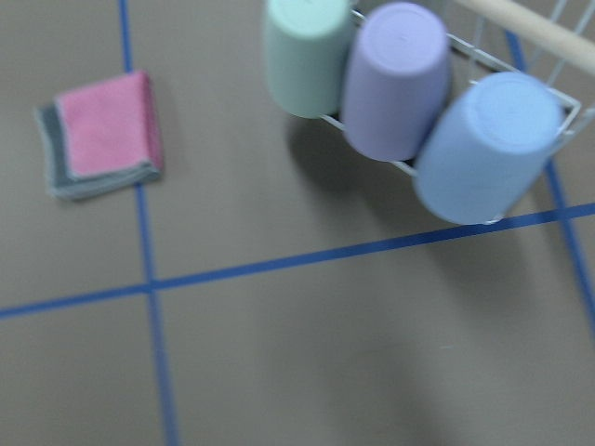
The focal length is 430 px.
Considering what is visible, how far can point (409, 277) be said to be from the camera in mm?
391

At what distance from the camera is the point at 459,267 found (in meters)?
0.383

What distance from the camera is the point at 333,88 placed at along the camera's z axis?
1.086 ft

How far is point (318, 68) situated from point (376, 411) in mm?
293

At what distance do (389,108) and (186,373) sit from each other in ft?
1.030

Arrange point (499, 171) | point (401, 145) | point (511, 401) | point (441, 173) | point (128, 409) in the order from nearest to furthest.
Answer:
point (499, 171)
point (441, 173)
point (401, 145)
point (511, 401)
point (128, 409)

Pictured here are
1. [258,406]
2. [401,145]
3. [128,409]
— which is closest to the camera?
[401,145]

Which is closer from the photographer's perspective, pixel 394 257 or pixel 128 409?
pixel 394 257

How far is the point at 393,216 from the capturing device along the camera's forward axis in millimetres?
402

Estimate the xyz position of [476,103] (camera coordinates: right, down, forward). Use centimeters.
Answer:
(10.2, -6.7, 24.5)

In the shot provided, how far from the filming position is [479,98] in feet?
0.805

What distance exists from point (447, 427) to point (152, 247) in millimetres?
329

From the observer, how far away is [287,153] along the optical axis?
1.419 ft

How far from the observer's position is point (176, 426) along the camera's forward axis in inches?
16.38

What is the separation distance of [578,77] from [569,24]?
0.053m

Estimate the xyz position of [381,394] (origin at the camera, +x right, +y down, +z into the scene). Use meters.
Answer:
(0.075, 0.154, 0.382)

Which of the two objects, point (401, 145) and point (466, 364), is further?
point (466, 364)

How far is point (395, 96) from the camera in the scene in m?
0.275

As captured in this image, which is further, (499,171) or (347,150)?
(347,150)

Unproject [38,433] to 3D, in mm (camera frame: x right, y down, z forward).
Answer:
(-272, 223, 448)

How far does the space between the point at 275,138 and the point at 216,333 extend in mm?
203

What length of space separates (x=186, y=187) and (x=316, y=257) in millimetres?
157

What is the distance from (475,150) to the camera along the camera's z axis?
0.248m
